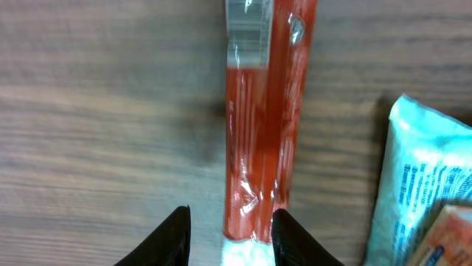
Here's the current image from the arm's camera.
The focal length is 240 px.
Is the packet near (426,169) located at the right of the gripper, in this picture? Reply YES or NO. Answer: YES.
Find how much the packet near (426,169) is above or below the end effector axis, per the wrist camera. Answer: Up by 2.4 cm.
